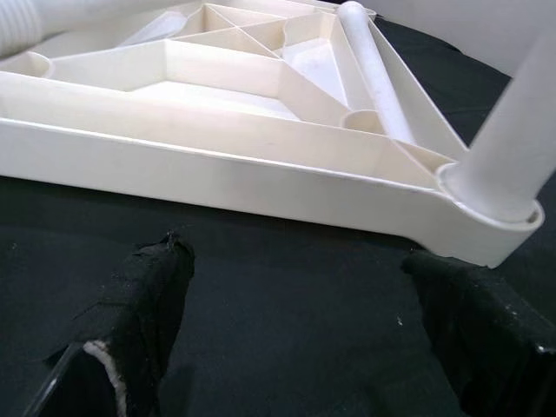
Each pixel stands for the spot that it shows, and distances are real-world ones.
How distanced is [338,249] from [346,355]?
48mm

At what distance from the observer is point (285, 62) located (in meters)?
0.199

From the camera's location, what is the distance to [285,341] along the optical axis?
12.5 cm

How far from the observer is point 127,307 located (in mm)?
63

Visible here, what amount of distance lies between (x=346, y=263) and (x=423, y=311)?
2.32 inches

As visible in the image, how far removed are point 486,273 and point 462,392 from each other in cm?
2.7

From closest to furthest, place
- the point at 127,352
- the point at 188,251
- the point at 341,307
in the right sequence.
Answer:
the point at 127,352
the point at 188,251
the point at 341,307

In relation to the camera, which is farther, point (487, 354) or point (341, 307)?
point (341, 307)

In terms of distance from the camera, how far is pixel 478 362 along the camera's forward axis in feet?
0.236

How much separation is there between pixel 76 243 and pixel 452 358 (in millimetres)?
134

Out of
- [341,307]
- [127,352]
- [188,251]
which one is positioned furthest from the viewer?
[341,307]

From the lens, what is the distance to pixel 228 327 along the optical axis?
0.121 m

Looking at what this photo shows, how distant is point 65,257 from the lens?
0.133 metres

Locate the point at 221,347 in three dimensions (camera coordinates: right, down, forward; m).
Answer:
(-0.019, 0.045, 0.113)

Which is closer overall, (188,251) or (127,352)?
(127,352)

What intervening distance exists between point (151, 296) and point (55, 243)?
9.1 centimetres

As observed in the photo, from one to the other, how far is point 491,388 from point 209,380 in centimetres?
6.9

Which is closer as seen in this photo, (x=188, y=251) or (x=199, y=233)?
(x=188, y=251)

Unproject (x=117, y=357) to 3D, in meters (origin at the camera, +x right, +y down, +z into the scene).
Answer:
(-0.027, 0.025, 0.057)

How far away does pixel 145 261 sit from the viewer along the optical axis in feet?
0.257

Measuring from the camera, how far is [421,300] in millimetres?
98

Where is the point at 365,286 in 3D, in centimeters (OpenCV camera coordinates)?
(3.5, 3.3, 14.8)

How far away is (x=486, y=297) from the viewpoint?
0.067m
